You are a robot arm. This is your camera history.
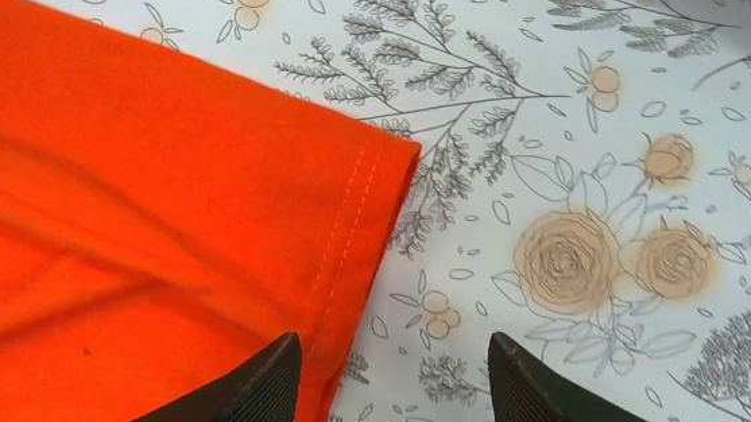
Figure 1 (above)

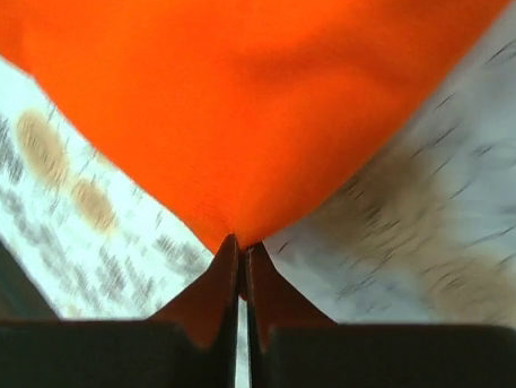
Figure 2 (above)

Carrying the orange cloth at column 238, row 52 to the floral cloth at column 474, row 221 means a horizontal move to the right in the frame.
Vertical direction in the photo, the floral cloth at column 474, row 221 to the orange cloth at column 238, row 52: up.
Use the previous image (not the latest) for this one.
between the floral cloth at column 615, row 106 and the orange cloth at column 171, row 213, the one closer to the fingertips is the orange cloth.
